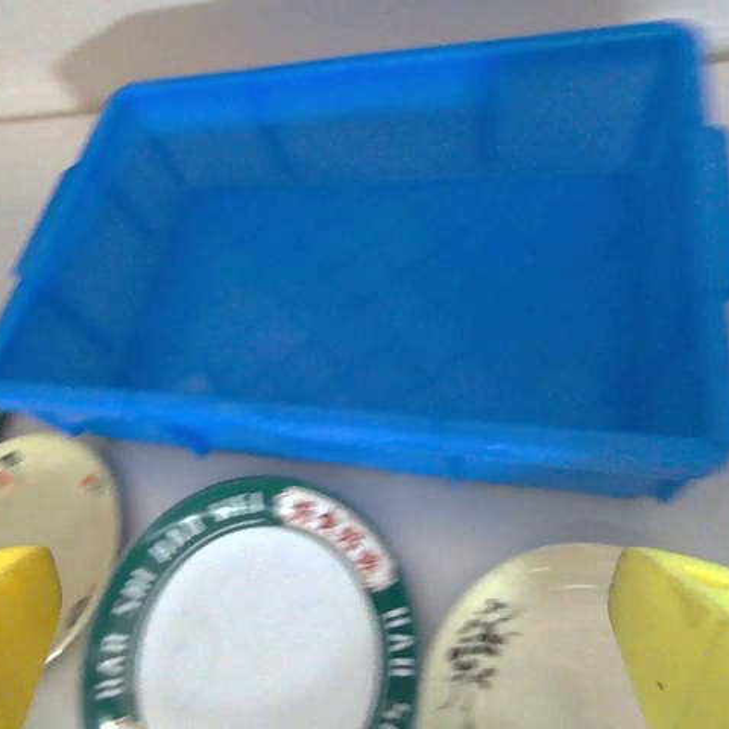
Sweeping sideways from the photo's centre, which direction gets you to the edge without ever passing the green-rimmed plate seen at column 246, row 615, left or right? Right.
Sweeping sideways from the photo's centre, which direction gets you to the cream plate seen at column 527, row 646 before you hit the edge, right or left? Right.
